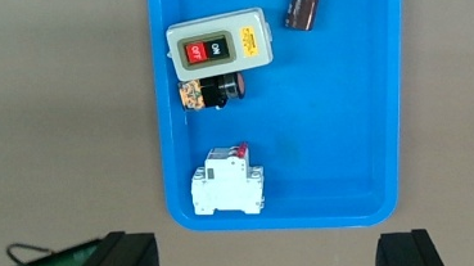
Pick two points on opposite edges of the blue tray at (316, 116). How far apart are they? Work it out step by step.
Physical size: about 26.1 cm
Edge pixels: (156, 83), (398, 77)
Apparent size = sqrt((398 - 156)^2 + (83 - 77)^2) = 242 px
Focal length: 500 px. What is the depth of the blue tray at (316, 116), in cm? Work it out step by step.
Depth = focal length * physical size / apparent size = 500 * 26.1 / 242 = 53.9 cm
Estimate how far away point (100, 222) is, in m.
0.604
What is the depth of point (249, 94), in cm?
57.0
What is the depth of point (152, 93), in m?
0.568
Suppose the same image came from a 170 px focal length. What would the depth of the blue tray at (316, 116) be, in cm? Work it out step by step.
Depth = focal length * physical size / apparent size = 170 * 26.1 / 242 = 18.3 cm
